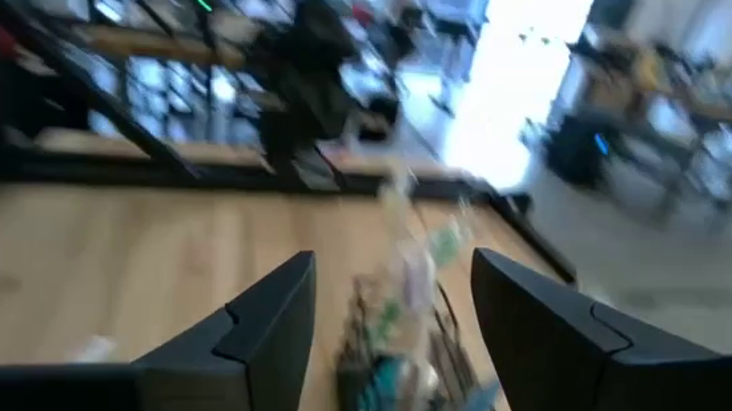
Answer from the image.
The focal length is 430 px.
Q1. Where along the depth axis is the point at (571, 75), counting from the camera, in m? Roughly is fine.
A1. 3.9 m

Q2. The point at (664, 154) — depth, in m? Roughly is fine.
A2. 2.9 m

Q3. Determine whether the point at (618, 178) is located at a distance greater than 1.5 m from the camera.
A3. Yes

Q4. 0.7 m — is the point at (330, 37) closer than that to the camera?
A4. Yes

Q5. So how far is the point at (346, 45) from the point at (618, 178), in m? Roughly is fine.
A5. 3.4 m

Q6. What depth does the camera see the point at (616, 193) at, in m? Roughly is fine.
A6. 3.3 m

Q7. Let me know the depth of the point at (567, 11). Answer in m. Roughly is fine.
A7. 4.3 m

